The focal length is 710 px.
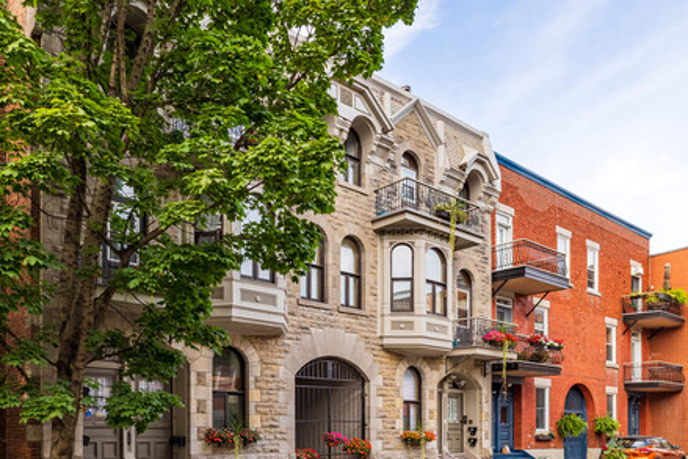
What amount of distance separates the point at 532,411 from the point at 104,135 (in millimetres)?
20620

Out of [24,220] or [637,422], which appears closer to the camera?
[24,220]

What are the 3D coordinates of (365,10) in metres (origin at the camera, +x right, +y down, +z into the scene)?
(0.39, -3.96, 12.69)

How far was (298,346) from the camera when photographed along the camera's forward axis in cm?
1763

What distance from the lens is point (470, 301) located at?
23627mm

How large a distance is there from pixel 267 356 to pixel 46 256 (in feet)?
26.0

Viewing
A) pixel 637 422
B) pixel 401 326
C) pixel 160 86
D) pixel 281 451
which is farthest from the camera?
pixel 637 422

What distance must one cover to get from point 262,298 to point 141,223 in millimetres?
3257

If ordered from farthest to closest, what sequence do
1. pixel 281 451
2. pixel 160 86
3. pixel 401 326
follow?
1. pixel 401 326
2. pixel 281 451
3. pixel 160 86

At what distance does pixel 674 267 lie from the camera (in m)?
36.3

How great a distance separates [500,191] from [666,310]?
13969mm

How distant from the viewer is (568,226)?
97.0 ft

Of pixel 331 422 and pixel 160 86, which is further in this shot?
pixel 331 422

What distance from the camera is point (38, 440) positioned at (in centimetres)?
1274

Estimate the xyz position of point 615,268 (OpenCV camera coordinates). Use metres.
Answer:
(11.98, 1.70, 32.72)

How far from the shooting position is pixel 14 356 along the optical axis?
9.93 m

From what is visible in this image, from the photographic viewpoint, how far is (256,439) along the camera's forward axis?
16210mm

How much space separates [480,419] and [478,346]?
9.41ft

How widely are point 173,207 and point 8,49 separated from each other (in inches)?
117

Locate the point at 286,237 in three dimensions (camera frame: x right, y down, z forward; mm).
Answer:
(-900, 118, 10901)

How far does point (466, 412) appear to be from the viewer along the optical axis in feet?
76.8

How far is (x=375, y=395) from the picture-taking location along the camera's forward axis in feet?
64.1

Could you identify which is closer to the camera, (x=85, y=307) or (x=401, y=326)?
(x=85, y=307)
